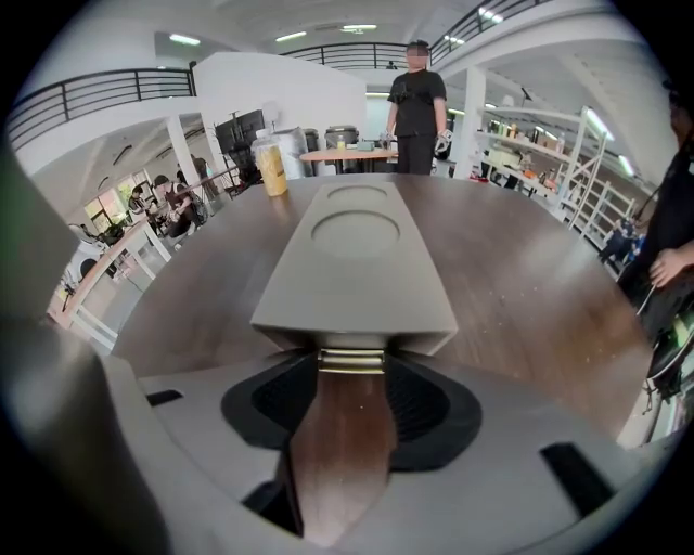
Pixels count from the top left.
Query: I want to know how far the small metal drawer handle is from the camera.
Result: 3.8 in
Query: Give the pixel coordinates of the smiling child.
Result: No smiling child in view, so I can't say.
